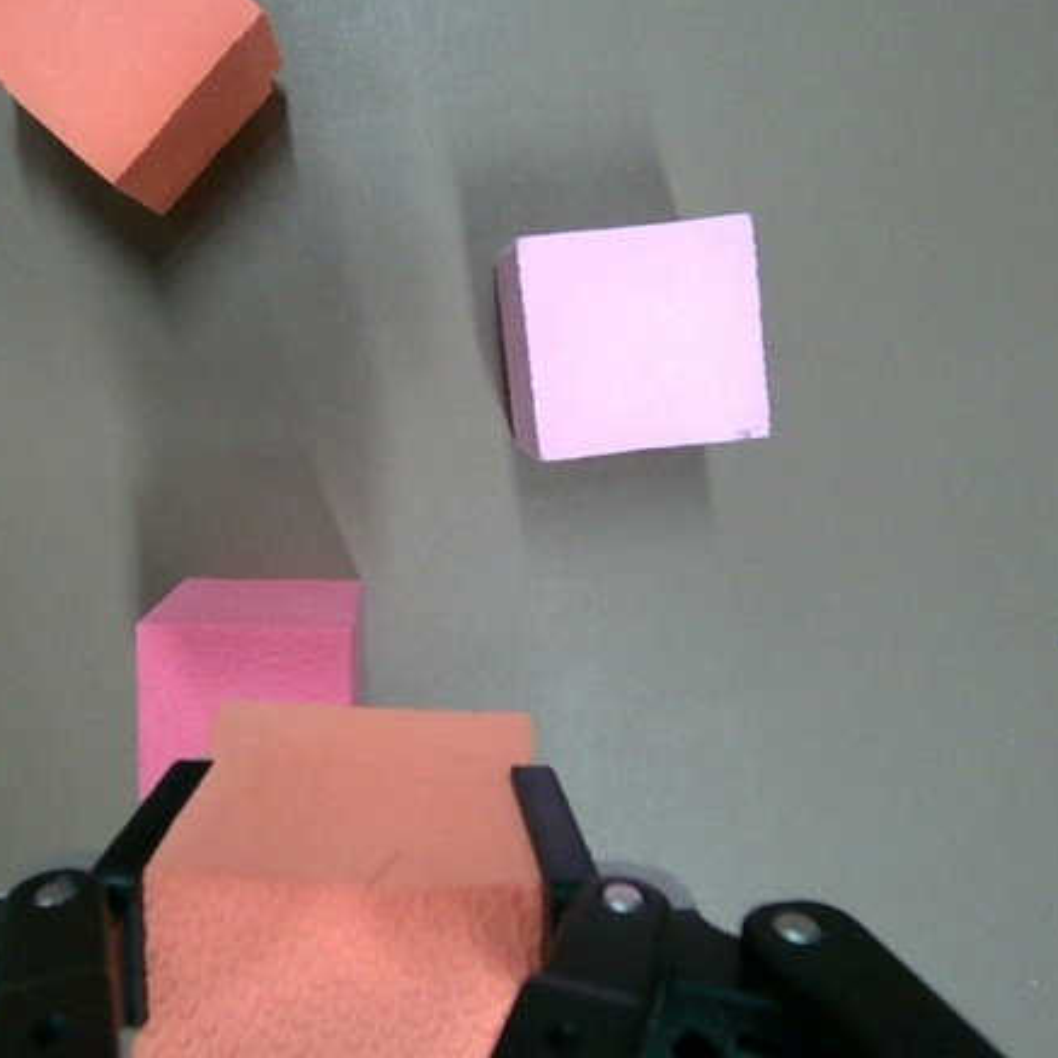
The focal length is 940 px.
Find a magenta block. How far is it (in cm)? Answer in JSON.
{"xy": [633, 325], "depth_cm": 24.7}
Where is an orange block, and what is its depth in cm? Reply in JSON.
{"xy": [88, 6], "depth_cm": 23.3}
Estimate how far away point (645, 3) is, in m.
0.294
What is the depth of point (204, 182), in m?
0.297
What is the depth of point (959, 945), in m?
0.340
